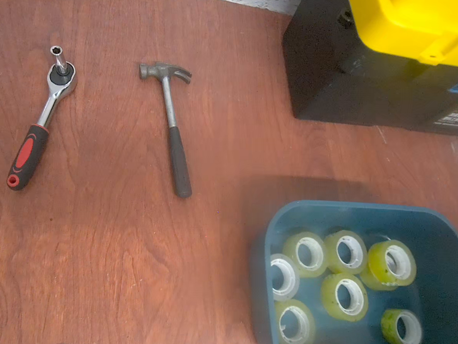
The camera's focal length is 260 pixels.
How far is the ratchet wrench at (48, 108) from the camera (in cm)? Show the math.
Real size ≈ 14.3 cm
Opposite edges: (22, 188), (65, 60)
Apparent size = √((65 − 22)² + (188 − 60)²) = 135 px
Depth = focal length × real size / apparent size = 260 × 14.3 / 135 = 27.5 cm
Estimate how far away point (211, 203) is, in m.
0.312
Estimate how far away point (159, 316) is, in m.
0.267
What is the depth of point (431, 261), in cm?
31.6
